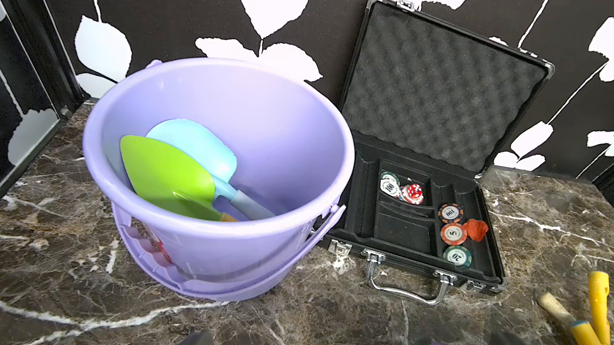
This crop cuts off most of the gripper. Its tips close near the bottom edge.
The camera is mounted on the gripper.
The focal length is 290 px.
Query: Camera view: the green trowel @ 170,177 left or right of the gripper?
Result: left
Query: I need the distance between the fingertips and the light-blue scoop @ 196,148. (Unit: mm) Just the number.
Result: 274
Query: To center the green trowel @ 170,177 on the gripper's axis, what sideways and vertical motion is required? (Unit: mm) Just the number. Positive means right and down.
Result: -172, 31
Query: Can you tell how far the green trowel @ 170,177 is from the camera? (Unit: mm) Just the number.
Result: 275
